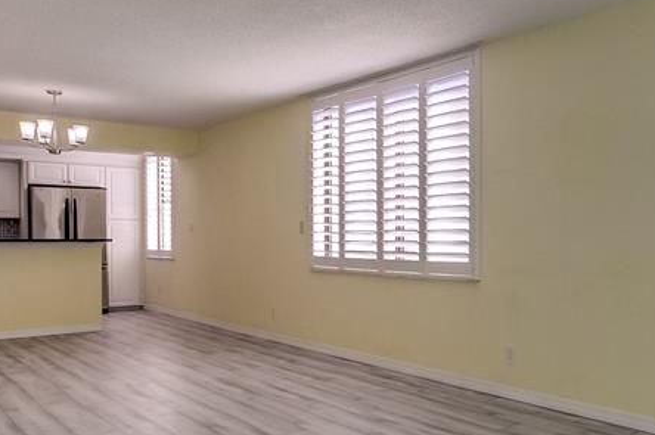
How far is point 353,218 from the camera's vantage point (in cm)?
633

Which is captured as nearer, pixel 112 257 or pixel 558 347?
pixel 558 347

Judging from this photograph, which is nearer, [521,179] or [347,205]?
[521,179]

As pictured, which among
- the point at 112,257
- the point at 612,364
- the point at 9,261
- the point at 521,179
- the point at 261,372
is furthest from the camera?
the point at 112,257

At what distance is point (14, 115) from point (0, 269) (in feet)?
5.57

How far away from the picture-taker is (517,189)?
4624 mm

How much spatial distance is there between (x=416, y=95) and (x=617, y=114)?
196 centimetres

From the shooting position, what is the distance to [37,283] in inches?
345

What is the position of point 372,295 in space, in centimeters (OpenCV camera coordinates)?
(43, 69, 608)

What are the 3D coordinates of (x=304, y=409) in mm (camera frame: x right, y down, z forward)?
(-114, 1253, 4611)

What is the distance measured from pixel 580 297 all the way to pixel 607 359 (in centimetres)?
43

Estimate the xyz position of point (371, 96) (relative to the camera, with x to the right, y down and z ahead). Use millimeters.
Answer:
(418, -1054, 6088)

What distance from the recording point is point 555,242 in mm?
4312

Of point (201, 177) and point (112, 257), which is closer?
point (201, 177)

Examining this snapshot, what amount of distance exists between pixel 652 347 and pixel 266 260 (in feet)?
16.1

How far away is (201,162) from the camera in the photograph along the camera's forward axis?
9440 mm

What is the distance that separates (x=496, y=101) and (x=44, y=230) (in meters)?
7.84

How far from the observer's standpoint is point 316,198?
22.8 ft

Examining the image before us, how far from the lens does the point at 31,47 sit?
5.66 m

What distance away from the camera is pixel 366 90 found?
6.13 metres

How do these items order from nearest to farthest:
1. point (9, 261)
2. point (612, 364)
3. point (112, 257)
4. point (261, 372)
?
point (612, 364)
point (261, 372)
point (9, 261)
point (112, 257)

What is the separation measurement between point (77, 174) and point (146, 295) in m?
2.05

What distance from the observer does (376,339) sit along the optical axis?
6.02 m
